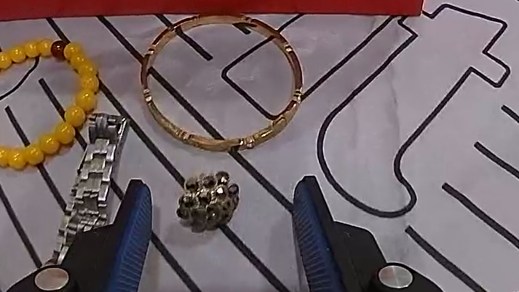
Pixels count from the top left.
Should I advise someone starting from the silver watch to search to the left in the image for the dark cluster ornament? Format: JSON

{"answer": "no"}

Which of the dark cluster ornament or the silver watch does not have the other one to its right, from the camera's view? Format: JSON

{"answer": "the dark cluster ornament"}

